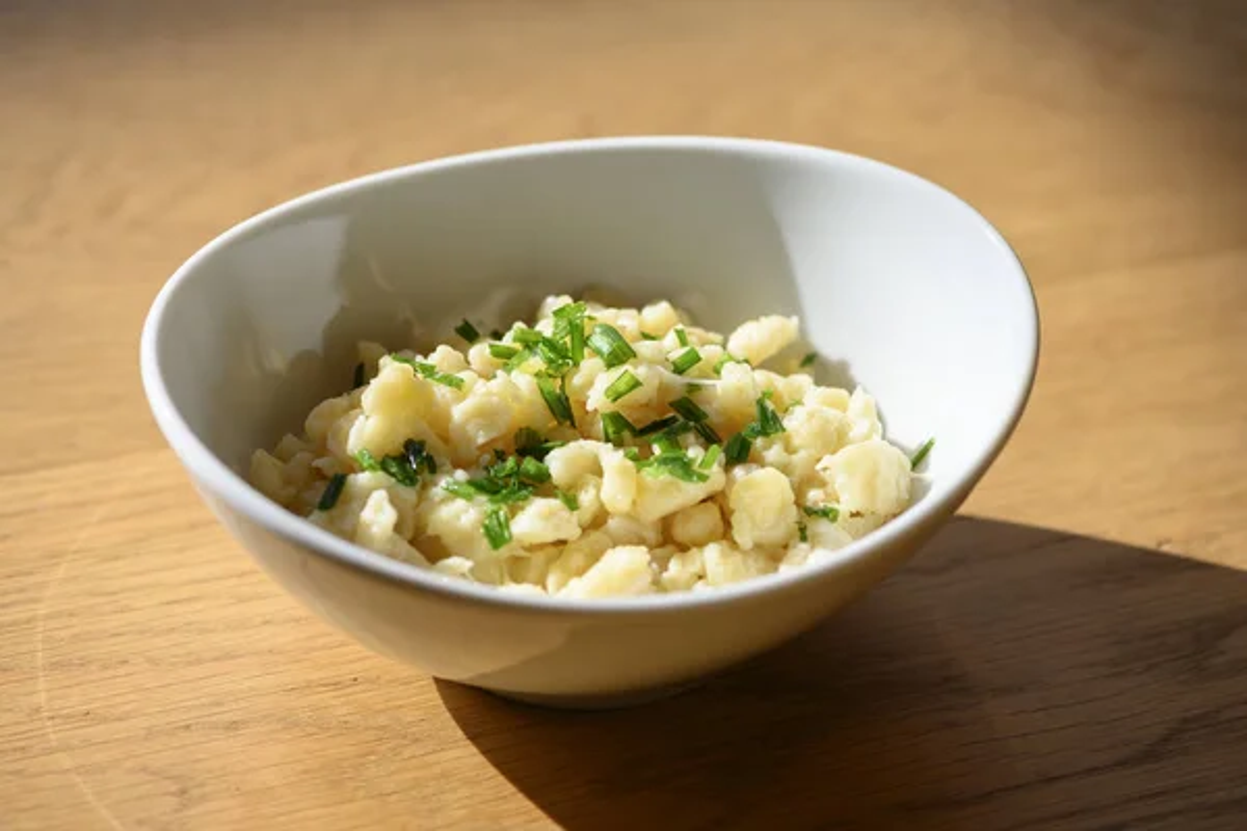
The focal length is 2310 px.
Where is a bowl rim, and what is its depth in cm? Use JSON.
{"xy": [545, 603], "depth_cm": 39.0}
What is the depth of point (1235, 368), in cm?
56.4
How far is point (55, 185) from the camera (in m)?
0.64
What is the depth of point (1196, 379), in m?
0.56
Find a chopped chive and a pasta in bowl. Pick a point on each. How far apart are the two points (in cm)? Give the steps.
Chopped chive: at (431, 372), depth ≈ 47.2 cm
Pasta in bowl: at (593, 458), depth ≈ 45.1 cm
Gap in the image plane ≈ 3.7 cm
Depth gap = 47.2 − 45.1 = 2.1 cm
Distance = √(gap in the image plane² + depth gap²) = √(3.7² + 2.1²) = 4.3 cm
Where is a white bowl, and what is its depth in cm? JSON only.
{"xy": [566, 237], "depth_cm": 52.4}
